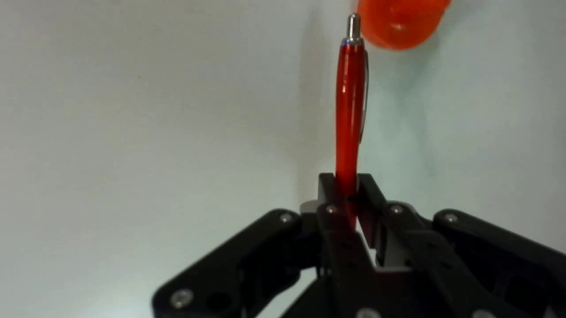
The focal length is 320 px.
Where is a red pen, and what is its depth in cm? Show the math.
Pixel: (352, 60)
Edge pixels: (336, 105), (365, 106)
Span in the image = sqrt((365 - 336)**2 + (106 - 105)**2) = 29 px
Actual span ~ 1.3 cm
Depth = focal length * actual span / span in the image = 320 * 1.3 / 29 = 14.3 cm
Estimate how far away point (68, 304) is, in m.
0.229
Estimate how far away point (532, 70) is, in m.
0.194
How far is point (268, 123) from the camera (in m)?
0.192
